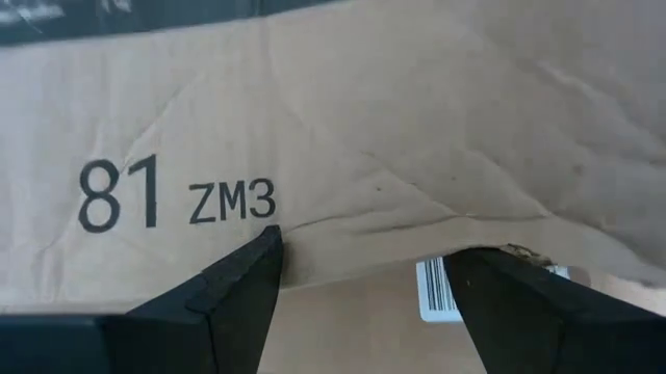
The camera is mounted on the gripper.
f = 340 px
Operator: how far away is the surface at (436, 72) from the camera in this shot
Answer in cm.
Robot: Approx. 11.2 centimetres
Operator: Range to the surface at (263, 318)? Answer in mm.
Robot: Approx. 86 millimetres
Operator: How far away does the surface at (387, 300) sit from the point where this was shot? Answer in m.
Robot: Approx. 0.120 metres
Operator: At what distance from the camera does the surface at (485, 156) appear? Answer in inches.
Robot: Approx. 4.3 inches
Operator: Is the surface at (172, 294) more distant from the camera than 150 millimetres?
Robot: No
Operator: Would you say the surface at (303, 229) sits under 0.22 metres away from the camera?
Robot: Yes
